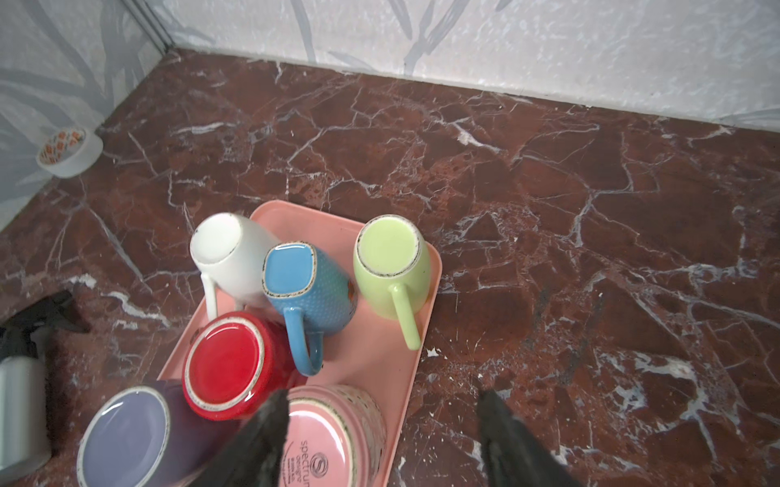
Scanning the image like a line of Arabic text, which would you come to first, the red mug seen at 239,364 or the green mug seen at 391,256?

the green mug

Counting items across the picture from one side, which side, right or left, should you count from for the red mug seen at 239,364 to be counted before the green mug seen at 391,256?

left

